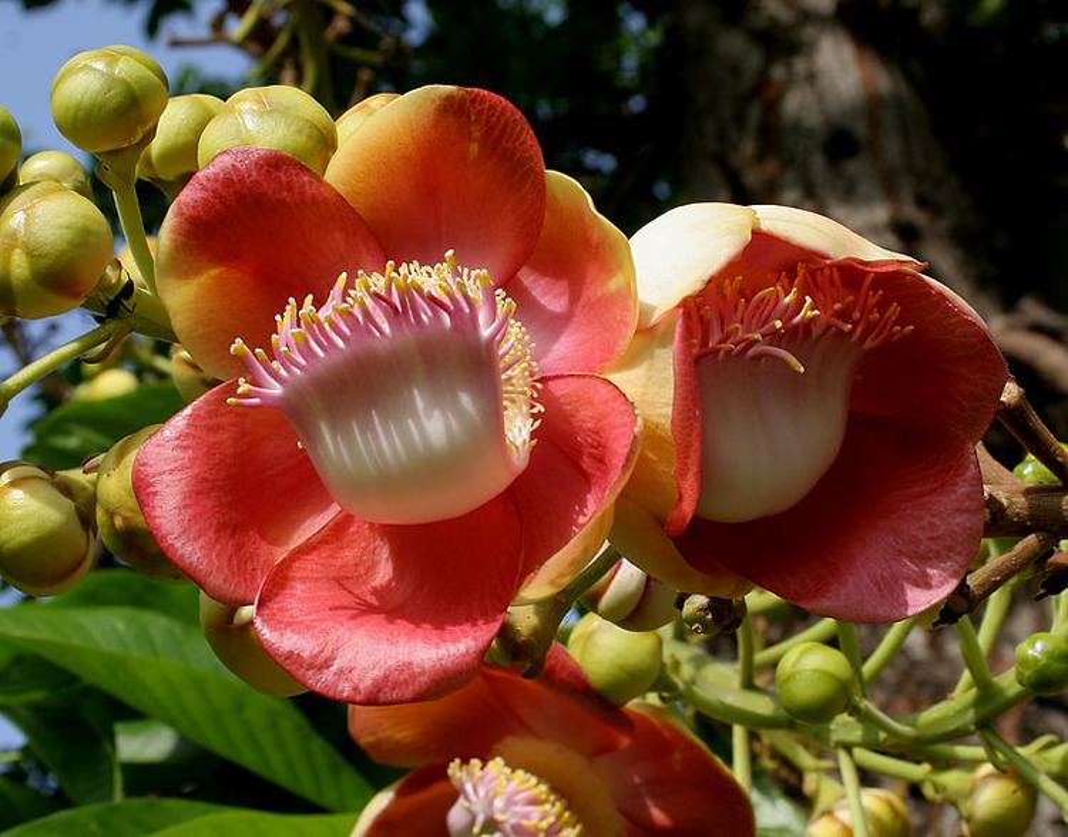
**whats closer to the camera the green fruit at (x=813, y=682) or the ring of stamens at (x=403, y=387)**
the ring of stamens

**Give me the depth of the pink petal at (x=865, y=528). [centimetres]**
32 cm

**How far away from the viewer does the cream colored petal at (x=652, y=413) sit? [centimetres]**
31 cm

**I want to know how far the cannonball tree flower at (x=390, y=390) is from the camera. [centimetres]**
30 cm

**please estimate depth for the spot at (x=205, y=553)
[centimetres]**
31 cm

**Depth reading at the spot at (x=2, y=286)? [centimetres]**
32 cm

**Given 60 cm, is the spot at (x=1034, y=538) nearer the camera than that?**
yes

